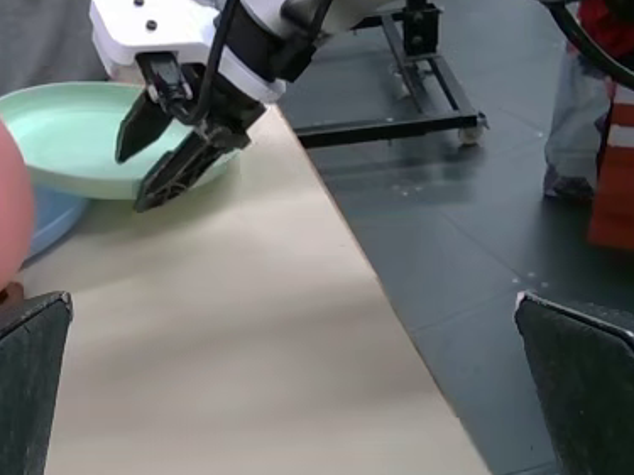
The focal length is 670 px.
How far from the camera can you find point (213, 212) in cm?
46.9

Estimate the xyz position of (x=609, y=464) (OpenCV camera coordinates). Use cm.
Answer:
(3.5, 2.7, 8.2)

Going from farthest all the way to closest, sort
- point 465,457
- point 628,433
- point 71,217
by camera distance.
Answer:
1. point 71,217
2. point 465,457
3. point 628,433

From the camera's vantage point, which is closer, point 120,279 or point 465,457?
point 465,457

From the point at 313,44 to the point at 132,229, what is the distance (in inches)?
7.07

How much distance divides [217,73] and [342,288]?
140 millimetres

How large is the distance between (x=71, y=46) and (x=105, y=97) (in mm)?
312

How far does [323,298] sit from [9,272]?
7.16 inches

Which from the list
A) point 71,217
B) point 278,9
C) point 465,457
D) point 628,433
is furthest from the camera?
point 71,217

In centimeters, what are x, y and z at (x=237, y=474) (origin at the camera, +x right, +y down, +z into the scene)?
(-3.6, 10.7, 29.2)

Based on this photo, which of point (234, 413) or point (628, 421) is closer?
point (628, 421)

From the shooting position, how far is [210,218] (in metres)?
0.461

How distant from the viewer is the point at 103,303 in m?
0.396

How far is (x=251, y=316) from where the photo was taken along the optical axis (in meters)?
0.376

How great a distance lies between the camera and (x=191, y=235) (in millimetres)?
448

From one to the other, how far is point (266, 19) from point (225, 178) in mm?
159

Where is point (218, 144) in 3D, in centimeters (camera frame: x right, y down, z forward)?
(-6.1, -5.7, 41.2)

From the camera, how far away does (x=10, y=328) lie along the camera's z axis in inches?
3.06

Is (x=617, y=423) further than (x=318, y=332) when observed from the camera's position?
No

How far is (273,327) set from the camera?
14.50 inches

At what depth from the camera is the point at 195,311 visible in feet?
1.259

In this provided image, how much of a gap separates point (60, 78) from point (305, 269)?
0.634 metres

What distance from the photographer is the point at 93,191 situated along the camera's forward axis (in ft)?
1.479
